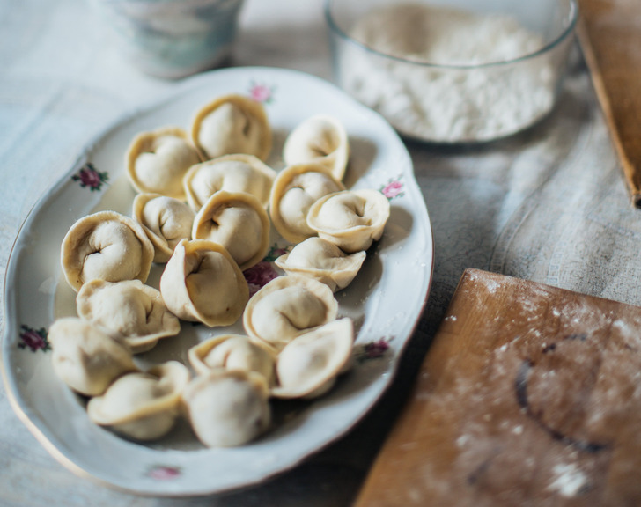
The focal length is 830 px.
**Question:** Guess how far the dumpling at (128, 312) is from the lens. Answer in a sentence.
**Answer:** Seen from the camera, the dumpling at (128, 312) lies at a depth of 0.372 metres.

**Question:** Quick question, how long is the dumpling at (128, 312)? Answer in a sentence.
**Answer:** Based on the photo, the length of the dumpling at (128, 312) is estimated at 0.049 metres.

